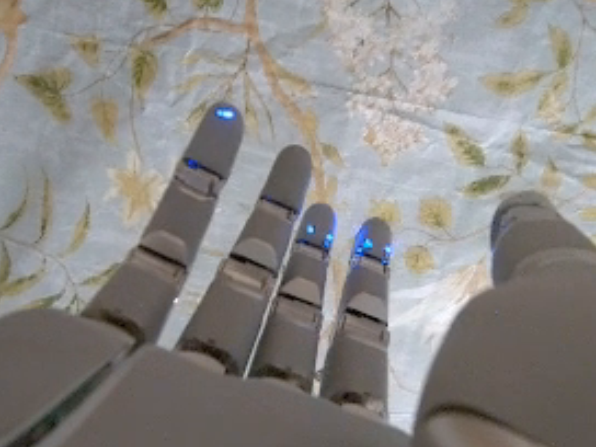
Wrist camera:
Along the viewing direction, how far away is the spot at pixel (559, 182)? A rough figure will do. 441 mm
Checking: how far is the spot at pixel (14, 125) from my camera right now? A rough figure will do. 482 mm
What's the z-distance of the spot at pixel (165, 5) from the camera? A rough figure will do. 438 mm
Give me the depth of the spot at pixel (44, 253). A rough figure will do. 514 mm
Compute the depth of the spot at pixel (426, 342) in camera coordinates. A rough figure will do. 497 mm
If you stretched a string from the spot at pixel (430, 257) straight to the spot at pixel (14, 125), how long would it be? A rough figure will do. 414 mm
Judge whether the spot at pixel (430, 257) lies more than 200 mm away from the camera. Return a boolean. true
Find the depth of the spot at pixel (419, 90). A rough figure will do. 433 mm
